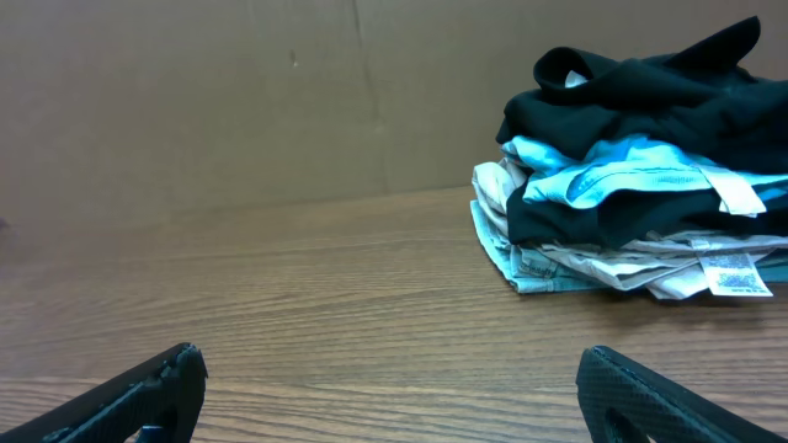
In the camera picture, the jaws need to travel toward the black cloth at 682,97 by going up.
In camera coordinates, the white tag at 729,268 has a depth of 12 inches.
Compared with the fingertips, the black cloth at 682,97 sits off to the side by 9 inches to the right.
The side of the gripper that the white tag at 729,268 is on is the right.
The distance from the fingertips to the garment at 635,164 is 11 inches.
